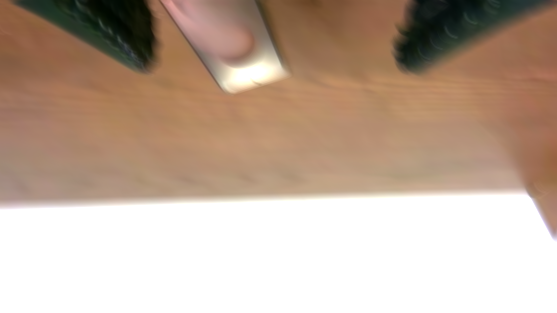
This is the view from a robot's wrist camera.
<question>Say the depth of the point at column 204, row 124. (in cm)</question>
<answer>38.6 centimeters or so.</answer>
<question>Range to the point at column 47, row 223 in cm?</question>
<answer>It's roughly 60.7 centimeters from the lens.</answer>
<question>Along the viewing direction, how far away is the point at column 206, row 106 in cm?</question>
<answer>Close to 35.5 centimeters.</answer>
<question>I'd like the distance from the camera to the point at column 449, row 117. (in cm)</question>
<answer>Maybe 38.3 centimeters.</answer>
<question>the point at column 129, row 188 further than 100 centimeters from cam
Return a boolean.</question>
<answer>False</answer>
